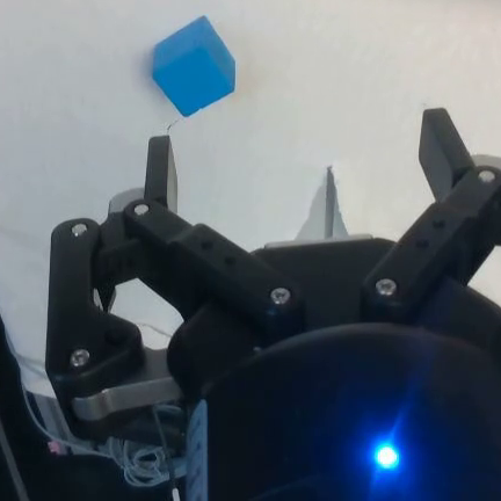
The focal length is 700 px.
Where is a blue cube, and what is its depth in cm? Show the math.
Pixel: (194, 65)
Endpoints: (171, 34), (214, 103)
Size in pixels = sqrt((214 - 171)^2 + (103 - 34)^2) = 81 px
Real size: about 6.9 cm
Depth = focal length * real size / size in pixels = 700 * 6.9 / 81 = 59.6 cm
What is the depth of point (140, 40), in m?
0.595
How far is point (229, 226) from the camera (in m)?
0.728
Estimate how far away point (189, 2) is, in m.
0.571
